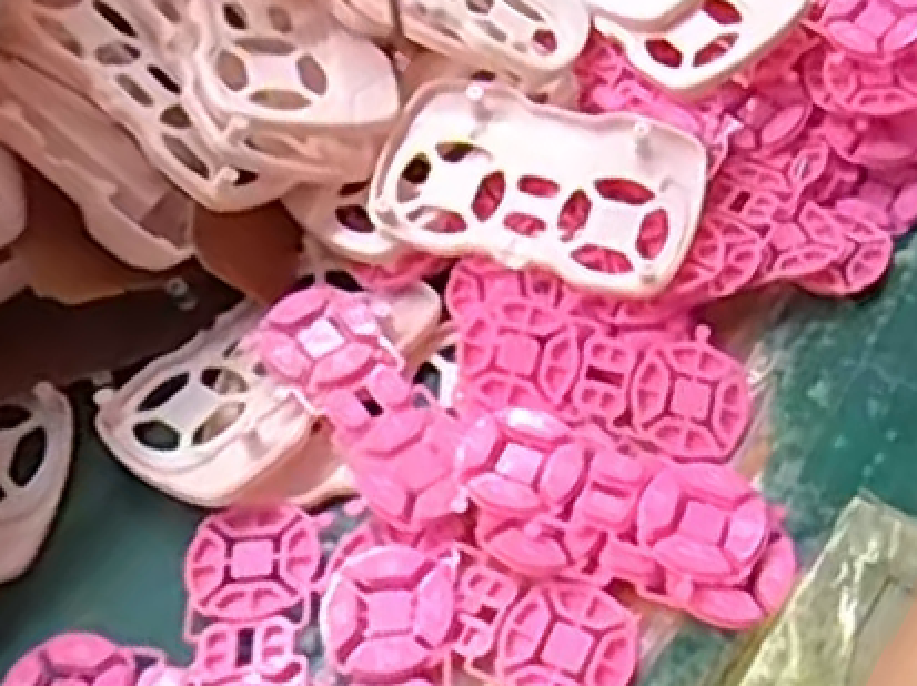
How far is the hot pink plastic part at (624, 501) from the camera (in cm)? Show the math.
Edges: (456, 457), (764, 553)
Actual size: about 7.8 cm
Size in pixels = sqrt((764 - 456)^2 + (553 - 457)^2) = 323 px
Focal length: about 1250 px
Depth = focal length * actual size / size in pixels = 1250 * 7.8 / 323 = 30.2 cm
